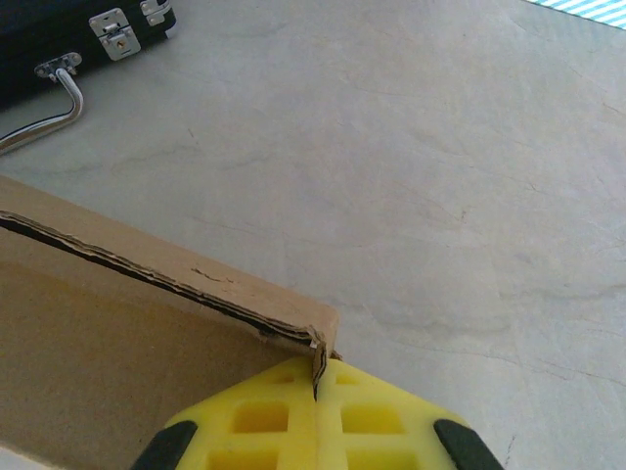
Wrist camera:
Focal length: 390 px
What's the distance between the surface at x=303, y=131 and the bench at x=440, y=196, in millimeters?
Straight line: 121 millimeters.
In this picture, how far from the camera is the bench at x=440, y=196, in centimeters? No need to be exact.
Approximately 30 centimeters.
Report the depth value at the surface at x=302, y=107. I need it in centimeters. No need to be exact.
I'd say 32 centimeters.
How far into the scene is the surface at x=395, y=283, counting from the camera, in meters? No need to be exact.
I'd say 0.27 meters.
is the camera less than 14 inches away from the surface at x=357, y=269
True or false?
True
